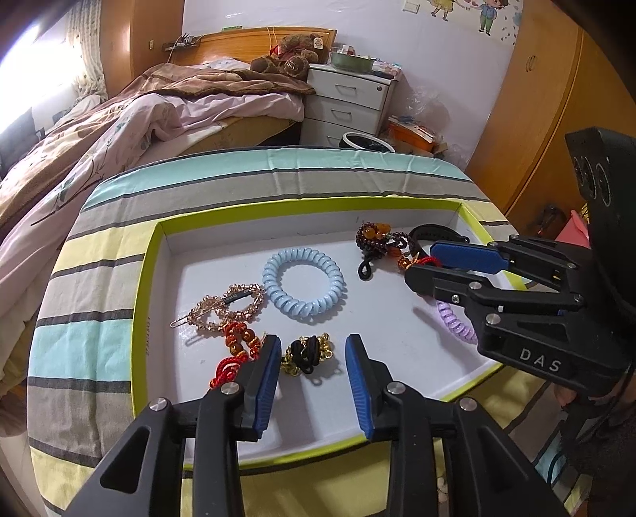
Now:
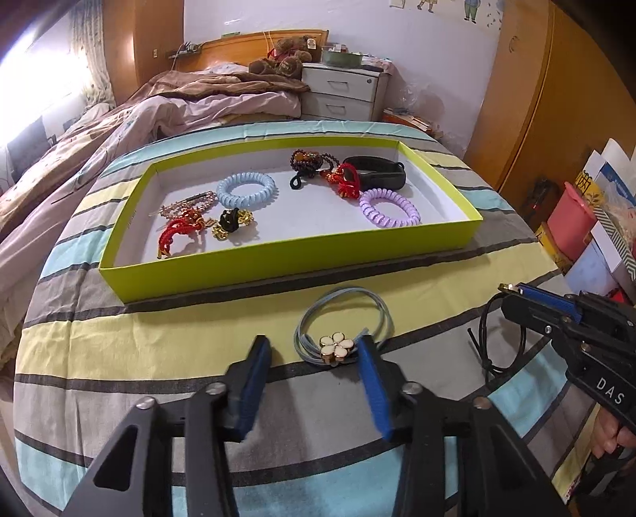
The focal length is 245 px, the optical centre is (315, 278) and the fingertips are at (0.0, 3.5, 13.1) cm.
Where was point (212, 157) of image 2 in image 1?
[246, 217]
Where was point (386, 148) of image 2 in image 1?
[446, 211]
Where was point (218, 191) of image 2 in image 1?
[265, 283]
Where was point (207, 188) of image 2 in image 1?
[246, 269]
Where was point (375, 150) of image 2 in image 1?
[436, 215]
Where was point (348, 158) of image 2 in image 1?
[414, 229]
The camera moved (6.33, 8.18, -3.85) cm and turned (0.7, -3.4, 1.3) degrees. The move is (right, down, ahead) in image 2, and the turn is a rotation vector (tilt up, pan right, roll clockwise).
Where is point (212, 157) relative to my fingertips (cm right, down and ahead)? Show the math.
In image 1: (246, 217)
Lens distortion: too large to triangulate
Depth: about 20.9 cm
Right of the camera: about -10.4 cm
Down from the camera: about -12.2 cm
Offset = (right, down, depth) - fingertips = (-10.4, -12.2, 20.9) - (0.0, 3.5, 13.1) = (-10.4, -15.7, 7.8) cm
Between the fingers? no
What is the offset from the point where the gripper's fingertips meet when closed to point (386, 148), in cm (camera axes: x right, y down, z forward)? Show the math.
In image 1: (446, 211)
Lens distortion: too large to triangulate
Depth: about 24.8 cm
Right of the camera: about 8.3 cm
Down from the camera: about -15.2 cm
Offset = (right, down, depth) - fingertips = (8.3, -15.2, 24.8) - (0.0, 3.5, 13.1) = (8.3, -18.7, 11.7) cm
Between the fingers? no
